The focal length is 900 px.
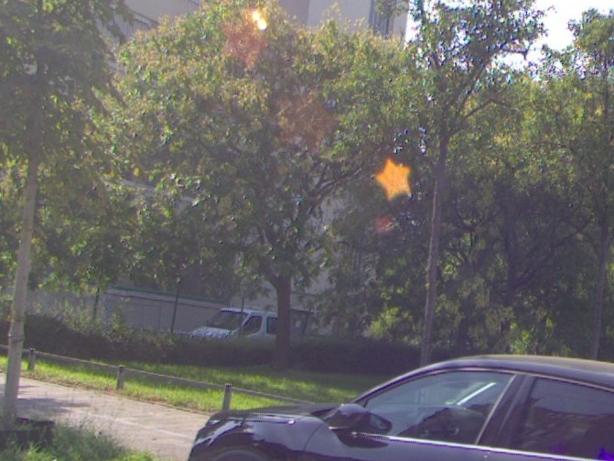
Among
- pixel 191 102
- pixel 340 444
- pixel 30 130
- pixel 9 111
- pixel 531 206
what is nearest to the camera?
pixel 340 444

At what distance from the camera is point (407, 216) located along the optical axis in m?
27.7

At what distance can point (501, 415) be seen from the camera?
449 centimetres

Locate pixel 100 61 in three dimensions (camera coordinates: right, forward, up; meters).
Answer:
(-1.66, 8.17, 1.31)

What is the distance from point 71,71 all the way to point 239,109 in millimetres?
9692

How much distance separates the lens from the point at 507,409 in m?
4.39

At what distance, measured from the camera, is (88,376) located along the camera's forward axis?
1648cm

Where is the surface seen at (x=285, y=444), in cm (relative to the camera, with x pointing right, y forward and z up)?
(-12, 530, -121)

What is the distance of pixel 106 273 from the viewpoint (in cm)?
1912

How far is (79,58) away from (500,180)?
13741 mm

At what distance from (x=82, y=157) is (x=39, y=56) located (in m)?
0.91

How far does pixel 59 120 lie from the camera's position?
8.76 meters

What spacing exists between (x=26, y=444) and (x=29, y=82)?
9.90ft

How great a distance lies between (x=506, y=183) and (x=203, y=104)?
22.6 ft

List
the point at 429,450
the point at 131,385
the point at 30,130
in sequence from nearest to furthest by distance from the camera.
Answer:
the point at 429,450
the point at 30,130
the point at 131,385

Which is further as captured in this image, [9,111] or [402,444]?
[9,111]

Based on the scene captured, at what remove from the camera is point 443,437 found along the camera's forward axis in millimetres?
4906

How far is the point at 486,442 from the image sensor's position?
439 cm

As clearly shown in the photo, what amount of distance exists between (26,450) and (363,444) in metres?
4.54

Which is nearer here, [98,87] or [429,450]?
[429,450]

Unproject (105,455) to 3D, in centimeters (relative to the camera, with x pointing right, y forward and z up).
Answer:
(-177, 838, -196)

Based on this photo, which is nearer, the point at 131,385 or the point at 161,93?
the point at 131,385

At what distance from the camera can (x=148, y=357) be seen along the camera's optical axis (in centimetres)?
2204
